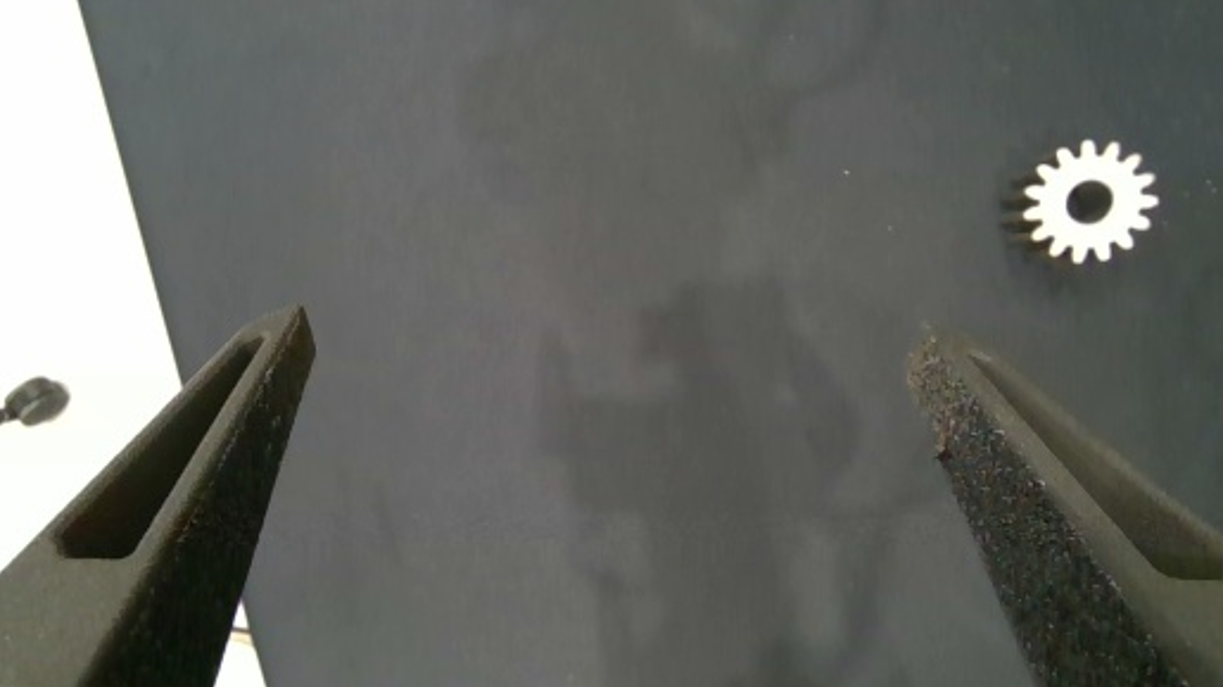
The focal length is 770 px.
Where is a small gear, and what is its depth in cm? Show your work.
Position in the image: (1093, 172)
Endpoints: (1051, 250), (1123, 159)
Span in pixels = √((1123 - 1051)² + (250 - 159)²) = 116 px
Physical span ≈ 3.8 cm
Distance from the camera = focal length · physical span / span in pixels = 770 · 3.8 / 116 = 25.2 cm
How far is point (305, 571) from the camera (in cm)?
38.5
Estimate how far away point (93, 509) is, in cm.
8.1
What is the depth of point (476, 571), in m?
0.366
